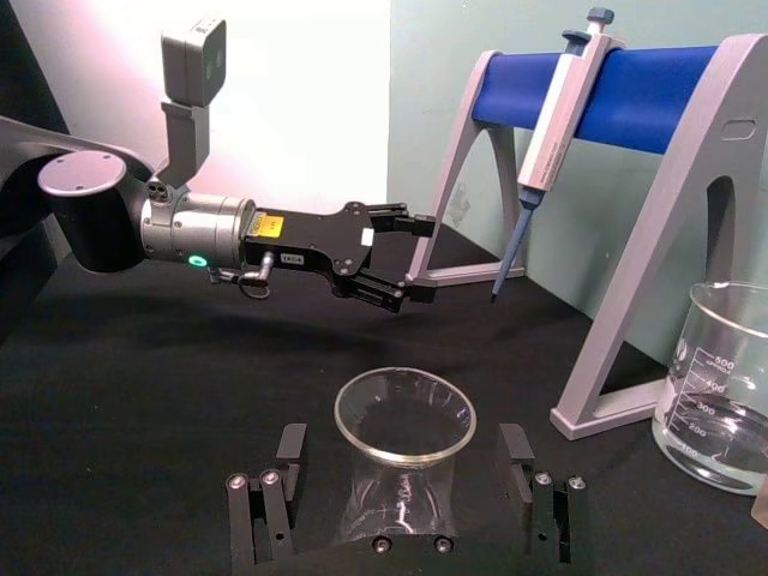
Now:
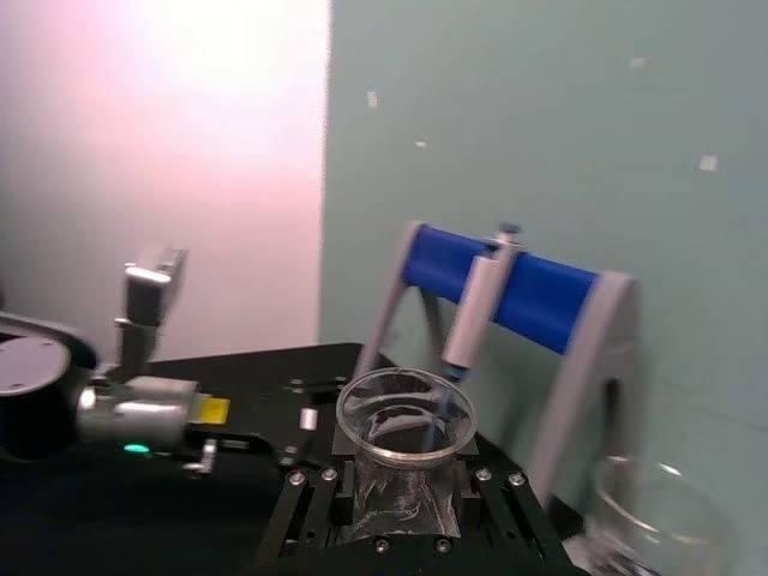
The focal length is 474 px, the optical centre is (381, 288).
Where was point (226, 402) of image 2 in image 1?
[282, 220]
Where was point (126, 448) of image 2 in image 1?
[188, 260]
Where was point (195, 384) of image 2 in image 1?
[249, 198]
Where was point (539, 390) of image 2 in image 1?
[626, 235]
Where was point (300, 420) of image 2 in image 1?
[359, 238]
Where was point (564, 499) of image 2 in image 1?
[644, 350]
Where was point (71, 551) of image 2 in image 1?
[151, 366]
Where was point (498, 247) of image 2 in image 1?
[586, 40]
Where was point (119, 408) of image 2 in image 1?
[177, 217]
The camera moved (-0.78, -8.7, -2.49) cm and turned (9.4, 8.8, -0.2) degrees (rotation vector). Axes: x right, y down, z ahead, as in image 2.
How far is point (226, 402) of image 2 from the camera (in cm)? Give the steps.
Match in image 1: (282, 220)
Lens distortion: small
Without the rotation = (282, 220) rotated by (-9.4, -8.8, 0.2) degrees = (204, 297)
Disparity in y = 297 - 402 = -105 px
Pixels from centre = 297 - 288 = 9 px
Depth = (focal length * move down - pixels from centre * move ahead) / disparity = (474 * (-8.7) - 9 * (-2.49)) / (-105) = (-4123.8 - (-22.41)) / (-105) = -4101.39 / (-105) = 39.1 cm
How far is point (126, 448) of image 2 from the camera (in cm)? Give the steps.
Match in image 1: (188, 260)
Lens distortion: small
Without the rotation = (188, 260) rotated by (-9.4, -8.8, 0.2) degrees = (96, 338)
Disparity in y = 338 - 448 = -110 px
Pixels from centre = 338 - 288 = 50 px
Depth = (focal length * move down - pixels from centre * move ahead) / disparity = (474 * (-8.7) - 50 * (-2.49)) / (-110) = (-4123.8 - (-124.5)) / (-110) = -3999.3 / (-110) = 36.4 cm
